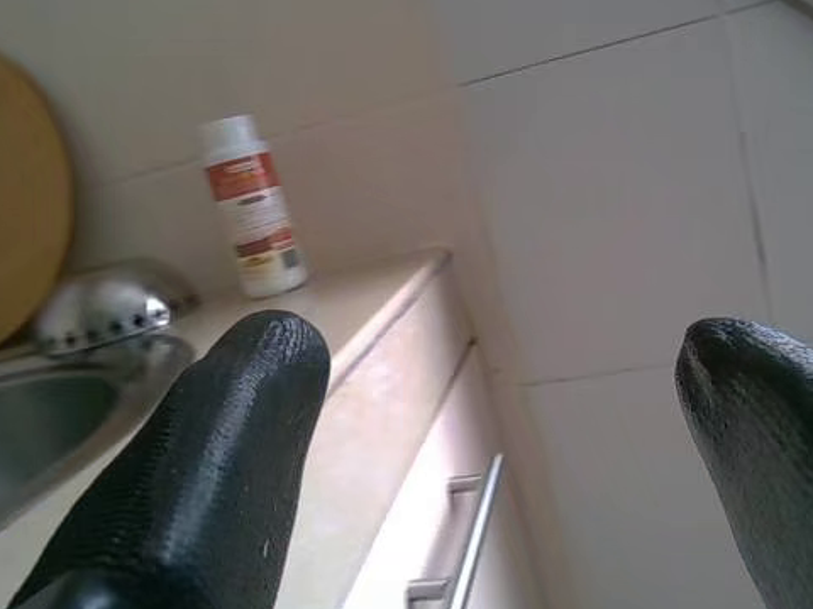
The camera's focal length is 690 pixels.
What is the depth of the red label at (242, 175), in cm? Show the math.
Physical span ≈ 4.6 cm
Opposite edges: (210, 185), (272, 168)
Apparent span = √((272 - 210)² + (185 - 168)²) = 64 px
Distance from the camera = focal length · physical span / apparent span = 690 · 4.6 / 64 = 49.6 cm
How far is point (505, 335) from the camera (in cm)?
56.4
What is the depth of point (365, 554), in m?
0.310
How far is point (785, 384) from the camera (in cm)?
7.5
